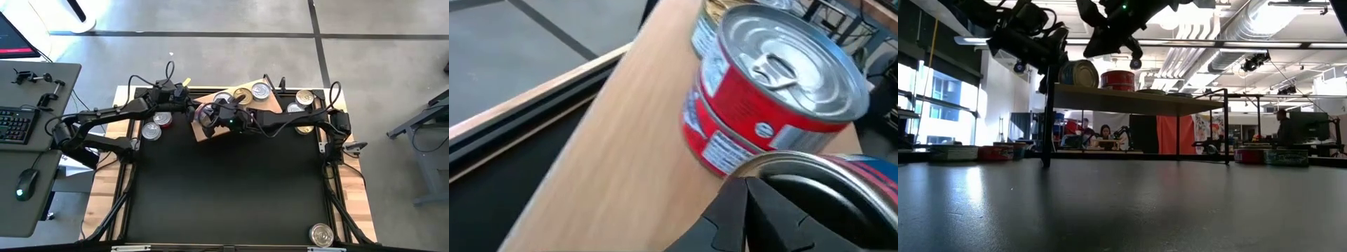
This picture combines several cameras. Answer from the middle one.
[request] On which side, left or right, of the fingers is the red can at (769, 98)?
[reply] I'd say right.
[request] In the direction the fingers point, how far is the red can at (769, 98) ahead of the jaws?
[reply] Roughly 34 mm.
